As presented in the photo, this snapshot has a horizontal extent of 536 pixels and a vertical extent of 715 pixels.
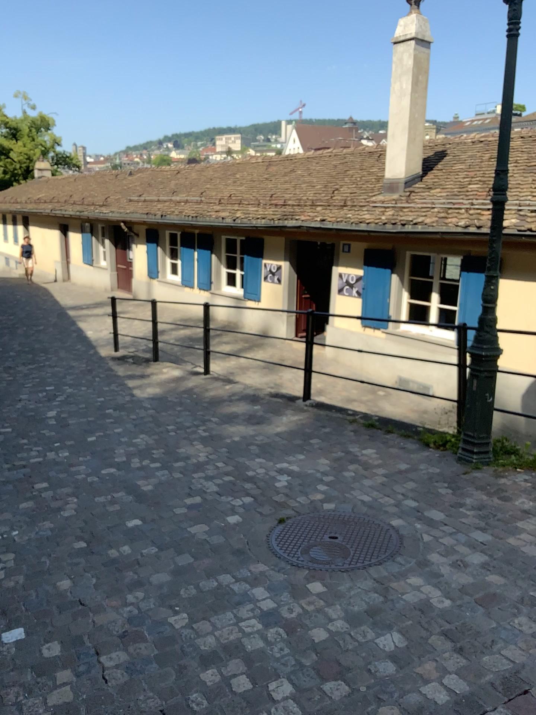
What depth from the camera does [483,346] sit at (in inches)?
169

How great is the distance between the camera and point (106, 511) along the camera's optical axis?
3.78 m

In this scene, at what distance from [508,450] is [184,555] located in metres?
2.72

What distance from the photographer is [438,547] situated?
3.13m

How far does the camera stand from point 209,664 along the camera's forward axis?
231cm

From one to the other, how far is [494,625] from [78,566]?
6.61 ft

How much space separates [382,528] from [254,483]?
1.11 metres

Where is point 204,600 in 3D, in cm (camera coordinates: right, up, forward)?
(-30, -111, 273)

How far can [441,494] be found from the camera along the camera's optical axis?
12.6 ft

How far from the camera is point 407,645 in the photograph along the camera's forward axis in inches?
92.7

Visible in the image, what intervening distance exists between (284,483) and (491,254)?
6.99 feet

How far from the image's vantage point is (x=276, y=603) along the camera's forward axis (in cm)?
268

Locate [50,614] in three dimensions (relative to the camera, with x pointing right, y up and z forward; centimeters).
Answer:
(-98, -116, 268)

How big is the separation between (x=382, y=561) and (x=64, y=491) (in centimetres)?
229

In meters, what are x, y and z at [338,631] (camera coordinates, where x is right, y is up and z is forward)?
(0.28, -1.13, 2.46)

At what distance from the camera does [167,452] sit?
4930 millimetres

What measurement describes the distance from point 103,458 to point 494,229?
3388mm

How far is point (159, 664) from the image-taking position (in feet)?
7.61
